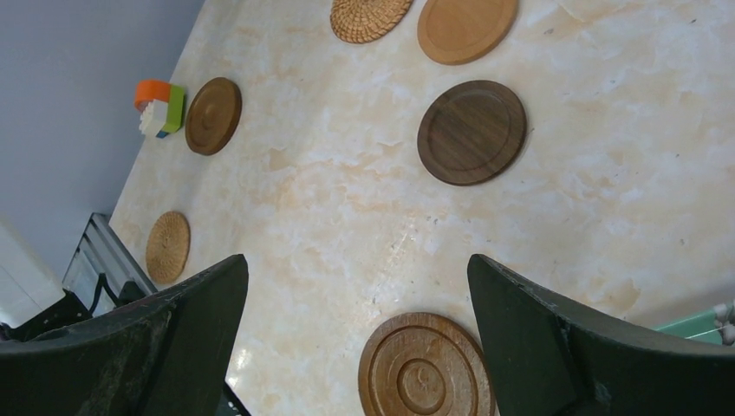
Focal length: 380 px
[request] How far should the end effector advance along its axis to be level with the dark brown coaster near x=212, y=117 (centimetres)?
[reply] 35 cm
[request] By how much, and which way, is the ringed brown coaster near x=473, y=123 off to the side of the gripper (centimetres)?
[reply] right 9 cm
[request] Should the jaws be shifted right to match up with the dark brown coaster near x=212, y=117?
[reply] no
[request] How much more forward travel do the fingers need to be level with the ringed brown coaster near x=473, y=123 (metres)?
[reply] 0.17 m
